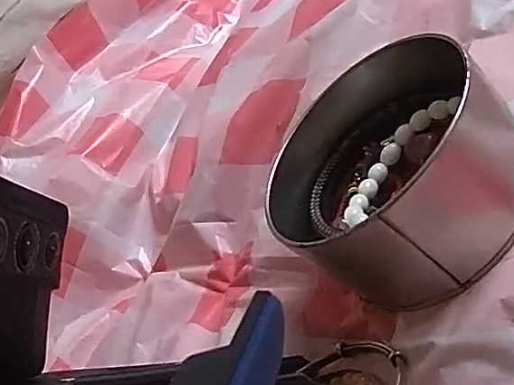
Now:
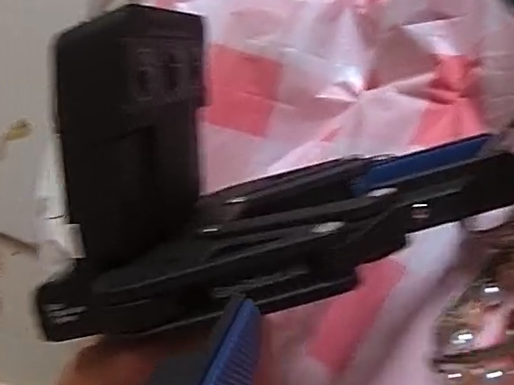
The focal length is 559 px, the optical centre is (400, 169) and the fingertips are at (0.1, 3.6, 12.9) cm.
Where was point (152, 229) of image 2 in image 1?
out of view
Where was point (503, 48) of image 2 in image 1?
[267, 252]
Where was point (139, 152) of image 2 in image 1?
out of view
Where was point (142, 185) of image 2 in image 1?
out of view
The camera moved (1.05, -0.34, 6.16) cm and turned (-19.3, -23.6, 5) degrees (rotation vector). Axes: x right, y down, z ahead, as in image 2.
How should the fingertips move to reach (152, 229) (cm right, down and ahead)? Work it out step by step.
Same point in image 1: out of view, so can't triangulate
Depth by eye ≈ 16.8 cm
Right of the camera ≈ -8.0 cm
Down from the camera ≈ 1.9 cm
From the fingertips = (right, down, depth) − fingertips = (-8.0, 1.9, 16.8) − (0.1, 3.6, 12.9) = (-8.1, -1.7, 3.9) cm
Between the fingers? no
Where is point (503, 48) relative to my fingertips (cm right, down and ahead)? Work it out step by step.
Same point in image 1: (267, 252)
Lens distortion: too large to triangulate
Depth by eye ≈ 21.8 cm
Right of the camera ≈ 4.2 cm
Down from the camera ≈ -4.9 cm
From the fingertips = (right, down, depth) − fingertips = (4.2, -4.9, 21.8) − (0.1, 3.6, 12.9) = (4.1, -8.5, 8.9) cm
Between the fingers? no
